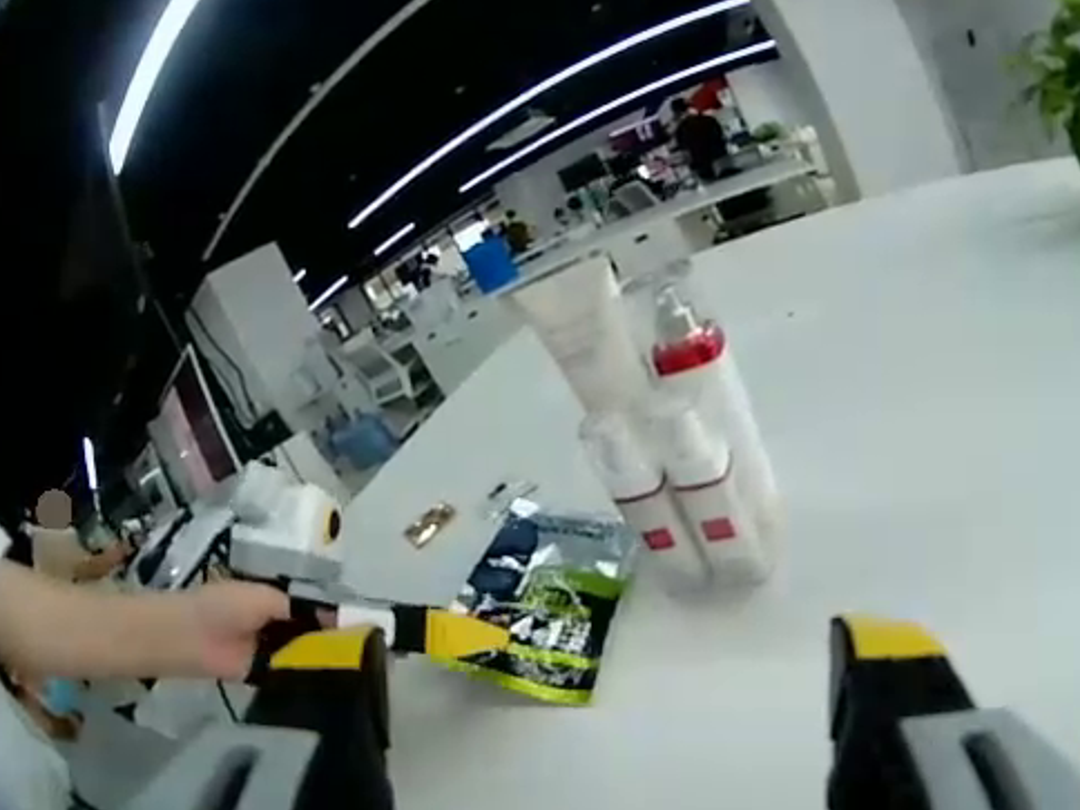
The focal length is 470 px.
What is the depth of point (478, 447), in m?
0.628
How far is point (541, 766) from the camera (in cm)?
19.4
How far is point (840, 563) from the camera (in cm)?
22.4
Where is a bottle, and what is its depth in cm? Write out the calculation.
Position in the image: (625, 467)
Edge pixels: (621, 514), (669, 488)
Apparent span = √((669 - 621)² + (514 - 488)²) = 55 px
Actual span ≈ 2.8 cm
Distance from the camera = focal length × actual span / apparent span = 470 × 2.8 / 55 = 23.9 cm
